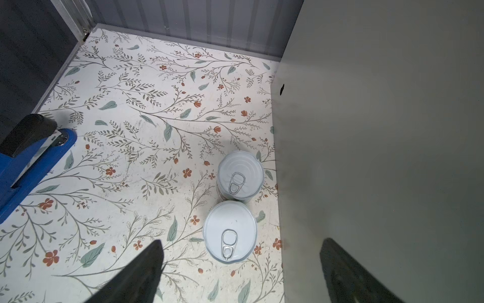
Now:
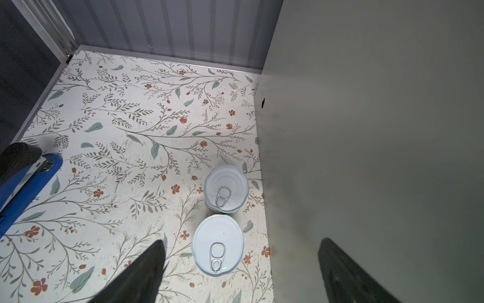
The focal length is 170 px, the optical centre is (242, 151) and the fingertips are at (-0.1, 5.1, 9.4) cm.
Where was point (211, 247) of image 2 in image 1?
[223, 233]
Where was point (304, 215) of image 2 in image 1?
[317, 210]
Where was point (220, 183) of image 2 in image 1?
[235, 169]
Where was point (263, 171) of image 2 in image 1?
[278, 161]
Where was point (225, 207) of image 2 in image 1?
[239, 194]
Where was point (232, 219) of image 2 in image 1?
[245, 207]
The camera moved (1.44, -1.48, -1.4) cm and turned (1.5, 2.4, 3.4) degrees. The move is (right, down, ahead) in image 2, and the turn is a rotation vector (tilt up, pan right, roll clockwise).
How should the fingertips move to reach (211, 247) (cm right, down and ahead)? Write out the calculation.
Same point in image 1: (223, 233)
Lens distortion: small, but non-square pixels can throw off triangulation
Estimated depth ≈ 23.9 cm
Right of the camera ≈ -4.3 cm
Down from the camera ≈ 12.6 cm
Offset = (right, down, depth) − fingertips = (-4.3, 12.6, 23.9) − (-0.1, 5.1, 9.4) = (-4.2, 7.5, 14.5) cm
Is that point where the fingertips would close? no
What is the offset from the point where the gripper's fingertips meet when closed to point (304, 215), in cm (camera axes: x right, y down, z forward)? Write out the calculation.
Same point in image 1: (317, 210)
Lens distortion: small
Corrected for the turn = (317, 210) rotated by (-1.5, -2.4, -3.4) degrees = (313, 210)
Shift in x = 313 − 304 = 9 px, too small to triangulate
Estimated depth ≈ 19.8 cm
Right of the camera ≈ 7.3 cm
Down from the camera ≈ 7.0 cm
Offset = (right, down, depth) − fingertips = (7.3, 7.0, 19.8) − (-0.1, 5.1, 9.4) = (7.4, 1.9, 10.4) cm
Is that point where the fingertips would close? no
